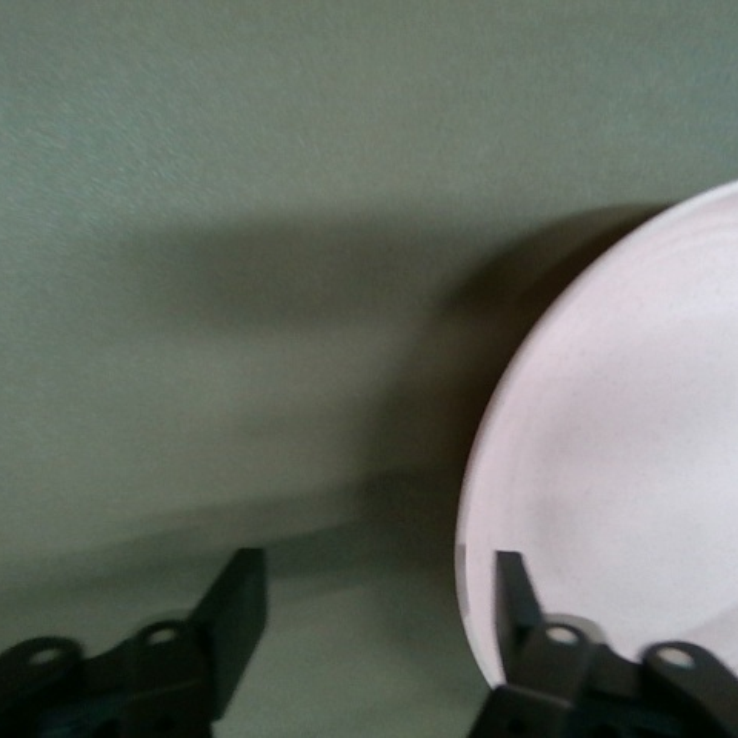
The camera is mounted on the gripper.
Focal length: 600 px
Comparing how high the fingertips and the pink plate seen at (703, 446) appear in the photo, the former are lower.
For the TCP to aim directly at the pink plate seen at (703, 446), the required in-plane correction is 109 millimetres right and 34 millimetres up.
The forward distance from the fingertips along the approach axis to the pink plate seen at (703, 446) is 42 millimetres.
